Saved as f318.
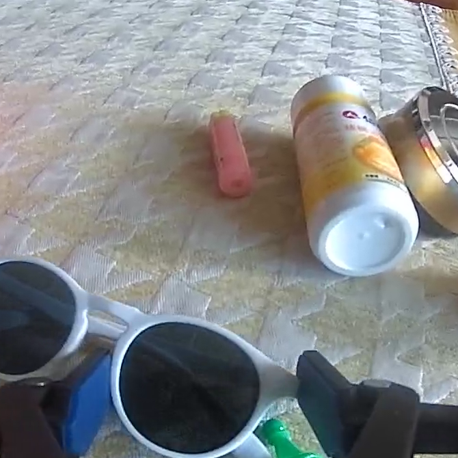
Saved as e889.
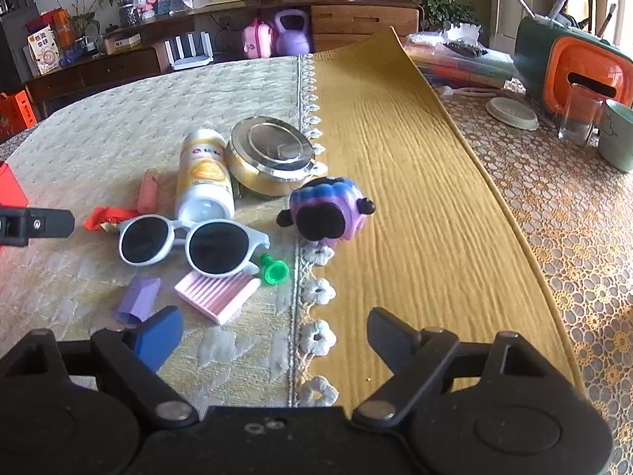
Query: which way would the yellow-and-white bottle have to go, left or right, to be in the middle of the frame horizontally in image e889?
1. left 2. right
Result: 2. right
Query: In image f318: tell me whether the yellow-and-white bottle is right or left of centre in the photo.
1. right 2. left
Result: 1. right
